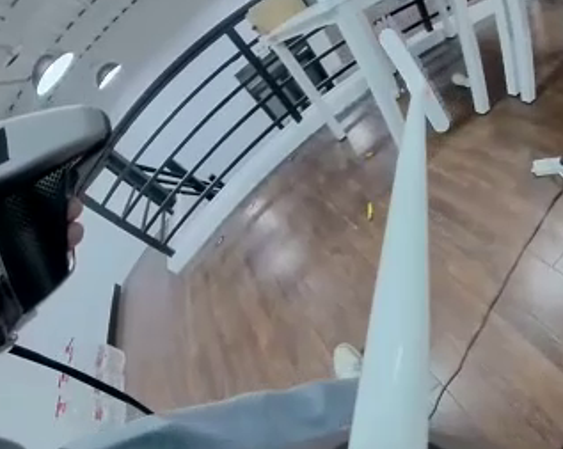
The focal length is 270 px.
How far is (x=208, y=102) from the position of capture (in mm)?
6088

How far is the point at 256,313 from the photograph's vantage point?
4.241 feet

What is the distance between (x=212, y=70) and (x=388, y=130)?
538.2 cm

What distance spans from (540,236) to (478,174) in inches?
15.42

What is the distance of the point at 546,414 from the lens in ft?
1.01

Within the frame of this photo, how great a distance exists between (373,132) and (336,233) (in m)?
0.76

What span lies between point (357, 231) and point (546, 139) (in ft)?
3.03

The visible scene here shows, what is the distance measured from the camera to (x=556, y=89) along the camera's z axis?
86.3 centimetres

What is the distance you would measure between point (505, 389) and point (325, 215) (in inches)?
43.37

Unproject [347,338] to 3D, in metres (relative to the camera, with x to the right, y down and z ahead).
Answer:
(0.213, 0.396, 0.864)

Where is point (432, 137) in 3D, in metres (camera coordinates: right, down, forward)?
(0.712, -0.478, 1.210)

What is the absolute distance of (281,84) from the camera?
1.97 m

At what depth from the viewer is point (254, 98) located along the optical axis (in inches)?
262.34

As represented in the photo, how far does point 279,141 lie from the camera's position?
6.994 ft

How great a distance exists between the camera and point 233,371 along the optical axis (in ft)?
3.87

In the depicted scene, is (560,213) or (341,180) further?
(341,180)

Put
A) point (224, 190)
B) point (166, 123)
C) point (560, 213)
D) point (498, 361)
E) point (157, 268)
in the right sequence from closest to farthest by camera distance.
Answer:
point (498, 361), point (560, 213), point (166, 123), point (224, 190), point (157, 268)

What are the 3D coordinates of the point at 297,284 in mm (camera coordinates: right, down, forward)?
(64, 267, 1206)

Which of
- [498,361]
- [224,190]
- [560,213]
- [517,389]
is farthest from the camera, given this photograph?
[224,190]

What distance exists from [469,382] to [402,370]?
708 millimetres

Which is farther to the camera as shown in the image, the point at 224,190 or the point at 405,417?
the point at 224,190

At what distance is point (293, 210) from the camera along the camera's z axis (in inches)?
62.96

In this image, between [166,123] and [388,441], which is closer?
[388,441]
